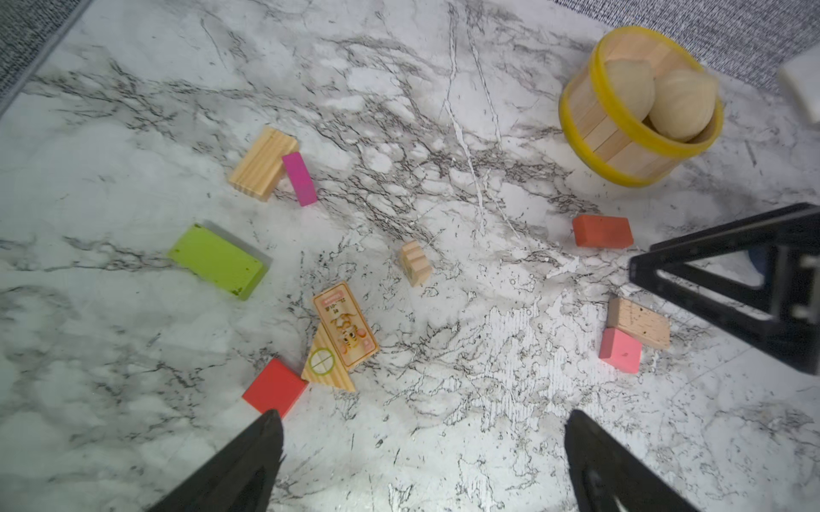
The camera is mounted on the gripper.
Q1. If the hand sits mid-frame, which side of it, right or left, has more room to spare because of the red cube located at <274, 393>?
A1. right

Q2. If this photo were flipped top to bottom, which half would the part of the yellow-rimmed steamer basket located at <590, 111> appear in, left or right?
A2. right

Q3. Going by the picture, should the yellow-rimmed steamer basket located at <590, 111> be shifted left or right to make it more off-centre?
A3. right

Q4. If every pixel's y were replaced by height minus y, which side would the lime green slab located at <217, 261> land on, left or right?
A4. left

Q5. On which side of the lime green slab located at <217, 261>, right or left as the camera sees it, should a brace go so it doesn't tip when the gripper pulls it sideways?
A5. right

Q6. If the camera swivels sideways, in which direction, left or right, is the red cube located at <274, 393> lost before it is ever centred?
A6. right

